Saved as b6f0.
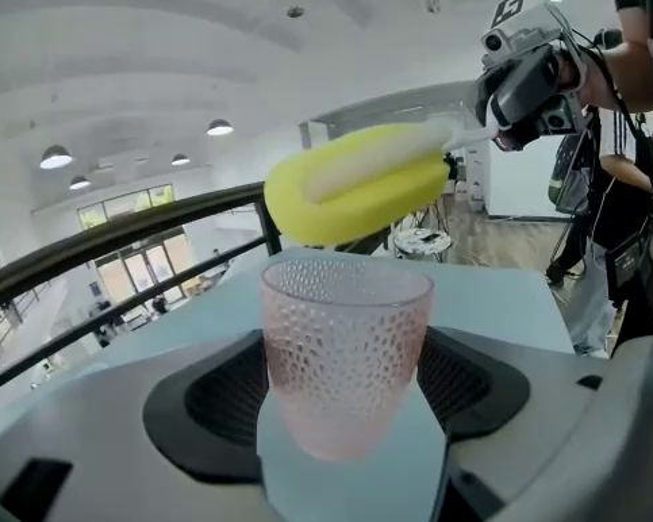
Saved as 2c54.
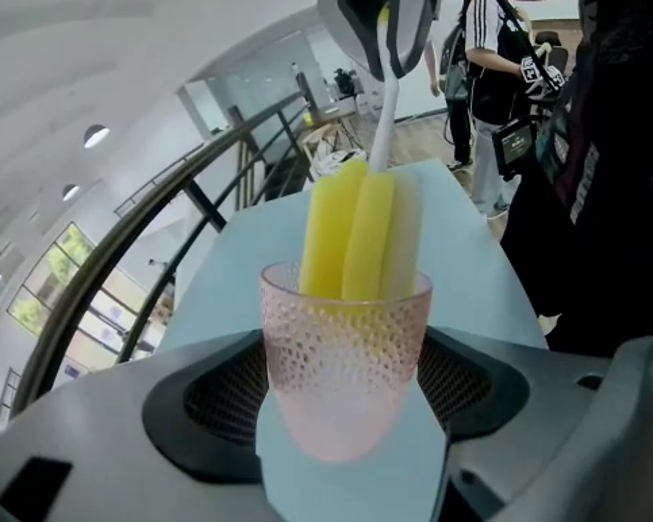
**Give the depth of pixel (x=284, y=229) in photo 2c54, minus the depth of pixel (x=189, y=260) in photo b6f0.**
-5.46 metres

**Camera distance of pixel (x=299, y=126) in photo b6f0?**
3.76 metres

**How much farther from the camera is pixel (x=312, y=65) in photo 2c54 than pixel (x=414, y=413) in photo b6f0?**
2.98 metres

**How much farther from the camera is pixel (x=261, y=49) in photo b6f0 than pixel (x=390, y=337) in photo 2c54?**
2.39 metres

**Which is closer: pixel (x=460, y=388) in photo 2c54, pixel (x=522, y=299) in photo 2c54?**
pixel (x=460, y=388) in photo 2c54

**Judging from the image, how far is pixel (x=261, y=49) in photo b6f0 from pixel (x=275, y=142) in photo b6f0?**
2.03 metres

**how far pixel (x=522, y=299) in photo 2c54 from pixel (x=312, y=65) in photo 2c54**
5.19 metres

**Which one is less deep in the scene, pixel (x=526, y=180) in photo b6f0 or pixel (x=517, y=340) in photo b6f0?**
pixel (x=517, y=340) in photo b6f0

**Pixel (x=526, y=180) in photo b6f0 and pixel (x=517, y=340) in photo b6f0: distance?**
3.60 metres

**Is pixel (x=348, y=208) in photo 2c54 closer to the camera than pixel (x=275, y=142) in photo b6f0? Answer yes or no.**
yes

